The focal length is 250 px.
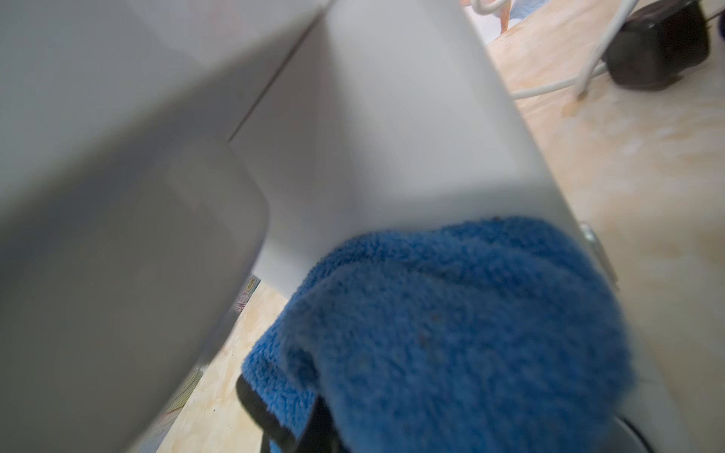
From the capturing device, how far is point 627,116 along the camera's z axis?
0.16 m

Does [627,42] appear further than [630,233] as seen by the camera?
Yes

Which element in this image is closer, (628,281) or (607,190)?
(628,281)

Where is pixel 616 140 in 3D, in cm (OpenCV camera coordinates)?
(16.4, -4.5, 15.8)

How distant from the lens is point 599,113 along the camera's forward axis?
6.97 inches

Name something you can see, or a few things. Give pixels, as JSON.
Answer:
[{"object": "blue terry cloth", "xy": [451, 333]}]

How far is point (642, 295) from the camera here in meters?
0.11

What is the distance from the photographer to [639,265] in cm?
11.5

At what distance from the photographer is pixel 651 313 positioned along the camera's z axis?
0.10 meters

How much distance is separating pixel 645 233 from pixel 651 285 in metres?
0.03

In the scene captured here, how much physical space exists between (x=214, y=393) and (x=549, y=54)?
0.55 m

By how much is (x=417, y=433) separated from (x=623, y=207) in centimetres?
16.1

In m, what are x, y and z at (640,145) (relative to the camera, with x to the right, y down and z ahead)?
(0.165, -0.038, 0.145)

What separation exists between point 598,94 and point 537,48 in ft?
0.47

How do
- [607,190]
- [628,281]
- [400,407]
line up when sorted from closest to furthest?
[400,407] → [628,281] → [607,190]

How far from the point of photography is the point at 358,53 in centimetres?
4.7

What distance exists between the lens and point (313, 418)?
0.204 feet

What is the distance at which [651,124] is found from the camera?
0.15 m
